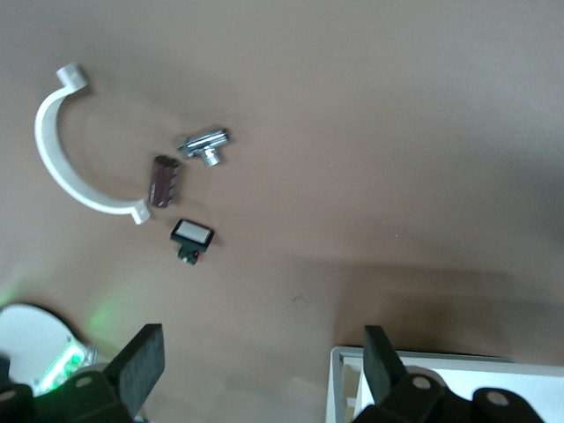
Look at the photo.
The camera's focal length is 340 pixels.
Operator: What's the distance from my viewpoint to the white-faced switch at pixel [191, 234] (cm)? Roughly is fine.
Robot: Roughly 45 centimetres from the viewpoint.
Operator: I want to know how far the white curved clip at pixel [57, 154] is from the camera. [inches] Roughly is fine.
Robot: Around 17 inches.
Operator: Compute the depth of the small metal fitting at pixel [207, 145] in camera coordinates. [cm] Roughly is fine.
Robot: I'd say 39 centimetres.
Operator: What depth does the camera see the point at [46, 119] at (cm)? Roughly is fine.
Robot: 40 centimetres.
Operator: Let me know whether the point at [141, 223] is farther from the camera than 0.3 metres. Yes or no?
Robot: Yes.
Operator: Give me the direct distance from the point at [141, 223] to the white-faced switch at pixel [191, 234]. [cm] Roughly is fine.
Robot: That's roughly 7 centimetres.
